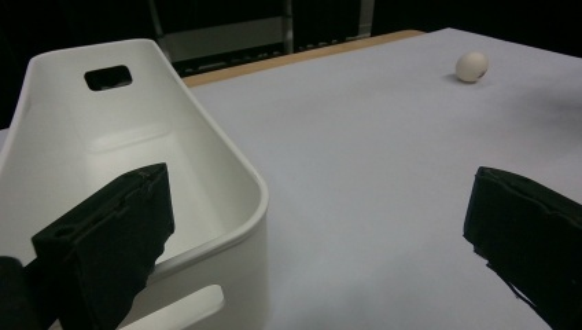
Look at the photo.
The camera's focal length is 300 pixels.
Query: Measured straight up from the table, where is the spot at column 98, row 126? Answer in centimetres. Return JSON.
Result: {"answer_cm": 2.4}
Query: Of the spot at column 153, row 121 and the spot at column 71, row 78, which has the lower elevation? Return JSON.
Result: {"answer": "spot at column 153, row 121"}
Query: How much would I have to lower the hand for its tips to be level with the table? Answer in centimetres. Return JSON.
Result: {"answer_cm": 9.8}
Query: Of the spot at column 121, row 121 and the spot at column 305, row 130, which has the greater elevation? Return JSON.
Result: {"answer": "spot at column 121, row 121"}
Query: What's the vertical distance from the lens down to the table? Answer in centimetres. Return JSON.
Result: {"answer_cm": 17.4}
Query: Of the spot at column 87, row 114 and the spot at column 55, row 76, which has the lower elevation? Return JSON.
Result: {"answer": "spot at column 87, row 114"}
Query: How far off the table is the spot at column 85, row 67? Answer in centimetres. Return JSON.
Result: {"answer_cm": 8.0}
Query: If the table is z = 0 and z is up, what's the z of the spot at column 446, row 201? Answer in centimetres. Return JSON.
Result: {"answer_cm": 0.0}
